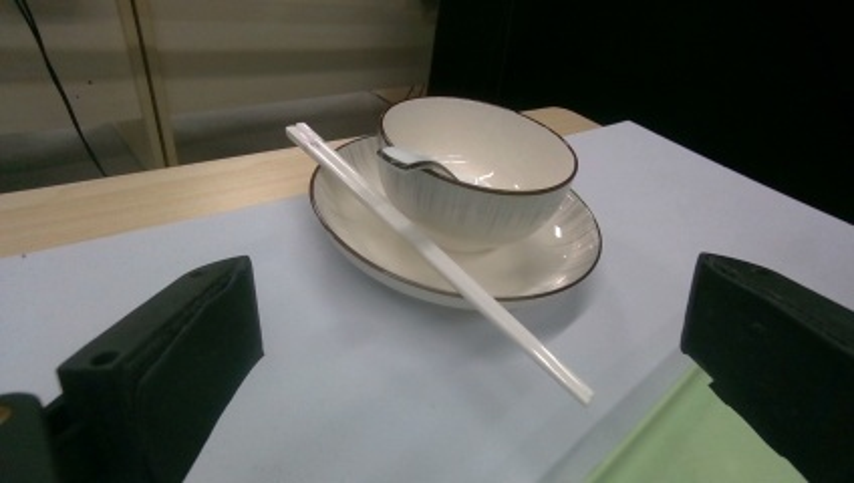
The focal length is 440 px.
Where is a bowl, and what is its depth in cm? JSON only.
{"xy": [510, 162], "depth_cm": 28.2}
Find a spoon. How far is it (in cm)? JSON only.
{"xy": [409, 162], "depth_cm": 18.1}
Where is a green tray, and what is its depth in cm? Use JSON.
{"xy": [691, 443], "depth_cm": 19.4}
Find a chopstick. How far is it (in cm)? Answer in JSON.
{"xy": [303, 135], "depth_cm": 28.3}
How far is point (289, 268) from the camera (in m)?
0.241
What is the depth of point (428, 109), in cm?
27.5
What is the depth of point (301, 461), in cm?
16.3
